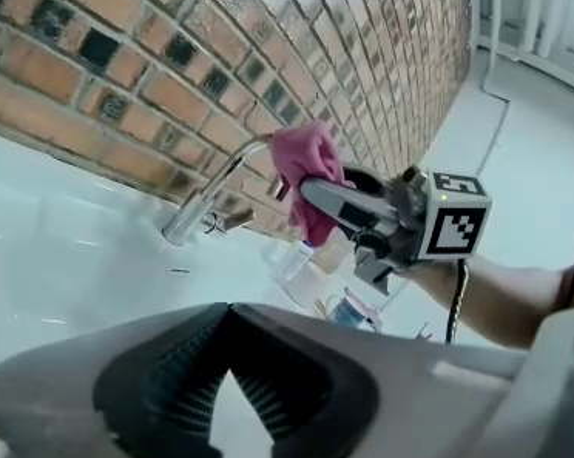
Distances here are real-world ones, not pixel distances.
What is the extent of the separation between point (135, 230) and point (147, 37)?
0.298 metres

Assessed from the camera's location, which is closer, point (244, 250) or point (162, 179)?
point (162, 179)

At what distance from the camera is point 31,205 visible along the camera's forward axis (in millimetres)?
183

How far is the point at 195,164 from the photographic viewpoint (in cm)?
39.6

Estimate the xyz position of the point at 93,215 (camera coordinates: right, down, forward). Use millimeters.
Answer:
(-281, -9, 267)

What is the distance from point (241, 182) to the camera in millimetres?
514

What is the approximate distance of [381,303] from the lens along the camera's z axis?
145.2cm

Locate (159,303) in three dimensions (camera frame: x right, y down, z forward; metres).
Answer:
(-0.183, 0.119, 0.315)

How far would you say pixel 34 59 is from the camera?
0.120 meters

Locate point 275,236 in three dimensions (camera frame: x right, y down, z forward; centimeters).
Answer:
(-3.7, 2.6, 78.3)

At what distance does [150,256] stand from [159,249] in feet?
0.085

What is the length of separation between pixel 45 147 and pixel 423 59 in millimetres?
1187

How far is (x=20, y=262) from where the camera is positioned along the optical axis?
15.1 centimetres

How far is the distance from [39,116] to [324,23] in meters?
0.539

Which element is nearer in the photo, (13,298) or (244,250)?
(13,298)

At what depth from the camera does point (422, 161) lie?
1494 millimetres

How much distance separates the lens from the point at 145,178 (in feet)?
1.122

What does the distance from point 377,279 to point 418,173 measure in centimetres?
13.3

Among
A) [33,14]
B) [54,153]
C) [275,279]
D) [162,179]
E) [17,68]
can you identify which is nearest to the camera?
[33,14]

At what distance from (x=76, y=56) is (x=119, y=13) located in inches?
3.15

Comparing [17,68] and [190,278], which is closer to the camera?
[17,68]

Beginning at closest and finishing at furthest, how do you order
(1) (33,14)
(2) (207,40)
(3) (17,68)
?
(1) (33,14)
(3) (17,68)
(2) (207,40)

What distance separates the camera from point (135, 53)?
204 millimetres
